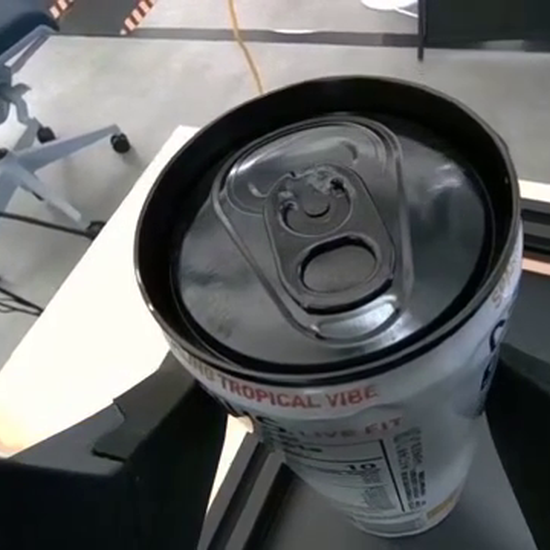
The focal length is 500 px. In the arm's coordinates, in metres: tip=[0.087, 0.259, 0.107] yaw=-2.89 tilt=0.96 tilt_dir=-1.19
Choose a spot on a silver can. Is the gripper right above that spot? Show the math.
Silver can: at (335, 291)
Going straight down, the gripper lands at: (354, 366)
Gap right in the image ≈ 0.002 m
Gap up in the image ≈ -0.011 m (measured parallel to the ground, though from here the point appears above the landing spot)
Image right, in the arm's axes = (cos(yaw), sin(yaw)) = (cos(-2.89), sin(-2.89)) = (-0.969, -0.249)
Image up, in the arm's axes = (-sin(yaw), cos(yaw)) = (0.249, -0.969)
Move = gap right * image right + gap up * image up = 0.002 * (-0.969, -0.249) + (-0.011) * (0.249, -0.969) = (-0.005, 0.010) m
Goal = tip + move = (0.087, 0.259) + (-0.005, 0.010) = (0.082, 0.269) m
Length of the move = sqrt((-0.005)^2 + 0.010^2) = 0.011 m
Lined up (within 0.02 m)? 0.011 < 0.02, so yes
